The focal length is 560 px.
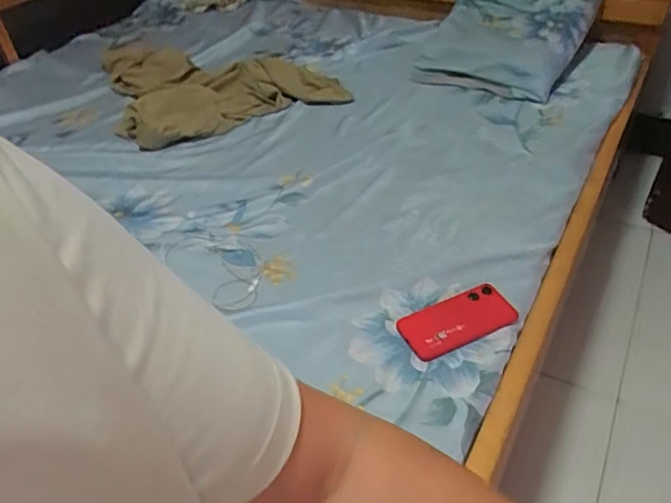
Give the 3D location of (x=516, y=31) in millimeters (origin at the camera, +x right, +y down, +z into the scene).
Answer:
(456, -554, 1403)

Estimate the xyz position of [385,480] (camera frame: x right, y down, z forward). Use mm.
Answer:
(25, 113, 273)

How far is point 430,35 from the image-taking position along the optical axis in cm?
166.1

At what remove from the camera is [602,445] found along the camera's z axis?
1118 millimetres

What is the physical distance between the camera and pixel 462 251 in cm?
85.3

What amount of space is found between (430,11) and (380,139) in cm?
73.4

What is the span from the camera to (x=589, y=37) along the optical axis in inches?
52.65

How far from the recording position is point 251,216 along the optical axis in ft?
3.286

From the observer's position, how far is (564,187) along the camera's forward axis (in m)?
0.976

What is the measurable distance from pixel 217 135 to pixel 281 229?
13.91 inches

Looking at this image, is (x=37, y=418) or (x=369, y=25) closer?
(x=37, y=418)

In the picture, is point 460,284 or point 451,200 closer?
point 460,284

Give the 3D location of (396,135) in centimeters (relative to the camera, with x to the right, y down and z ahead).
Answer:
(11.8, -22.5, 108.8)

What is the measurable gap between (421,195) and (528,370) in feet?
1.271

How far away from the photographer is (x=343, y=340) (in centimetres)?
75.6

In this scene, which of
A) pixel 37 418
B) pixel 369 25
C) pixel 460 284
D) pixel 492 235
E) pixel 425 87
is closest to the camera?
pixel 37 418

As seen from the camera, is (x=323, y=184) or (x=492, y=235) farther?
(x=323, y=184)

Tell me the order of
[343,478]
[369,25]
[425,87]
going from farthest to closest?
1. [369,25]
2. [425,87]
3. [343,478]

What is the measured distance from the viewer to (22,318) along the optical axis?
6.78 inches

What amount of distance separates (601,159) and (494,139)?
8.01 inches

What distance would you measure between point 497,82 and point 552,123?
0.201m

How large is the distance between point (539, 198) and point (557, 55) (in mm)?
518

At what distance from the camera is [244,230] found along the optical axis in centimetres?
95.8
